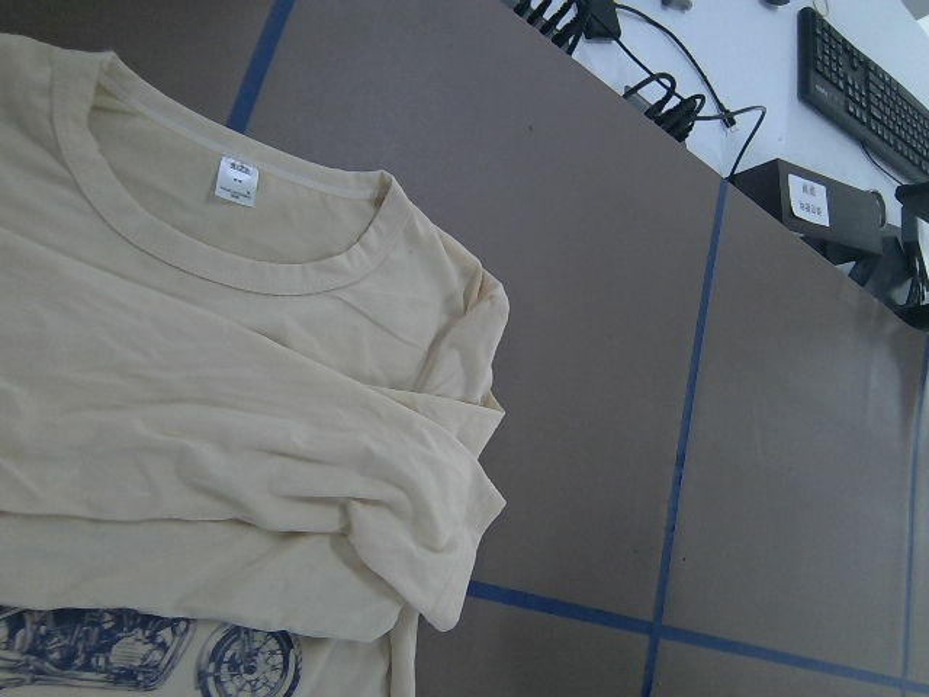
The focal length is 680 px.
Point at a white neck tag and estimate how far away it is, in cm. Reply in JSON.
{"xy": [237, 177], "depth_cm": 39.4}
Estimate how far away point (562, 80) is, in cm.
58.2
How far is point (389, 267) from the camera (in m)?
0.449
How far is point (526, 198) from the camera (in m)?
0.537
